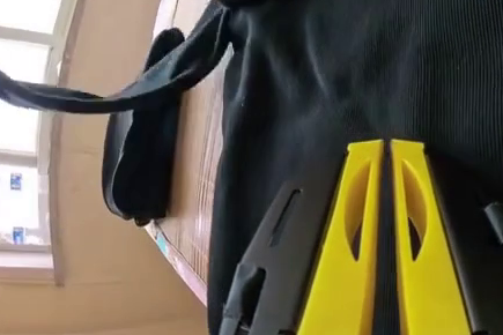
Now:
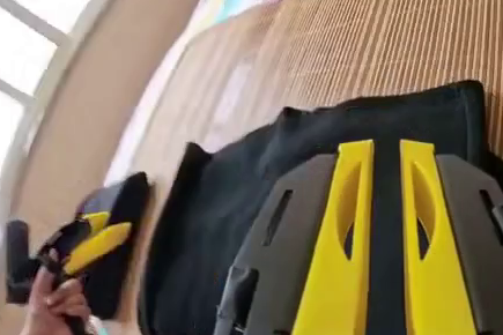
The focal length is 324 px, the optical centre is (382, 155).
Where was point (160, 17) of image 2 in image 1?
out of view
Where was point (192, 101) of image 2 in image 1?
out of view
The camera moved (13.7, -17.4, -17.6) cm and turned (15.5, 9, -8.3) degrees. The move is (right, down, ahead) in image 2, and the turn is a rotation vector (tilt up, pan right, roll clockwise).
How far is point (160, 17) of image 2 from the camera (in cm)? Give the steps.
Match in image 1: out of view, so can't triangulate
Depth by eye ~ 119.4 cm
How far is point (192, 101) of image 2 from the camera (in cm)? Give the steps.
Match in image 1: out of view, so can't triangulate
Depth by eye ~ 63.2 cm
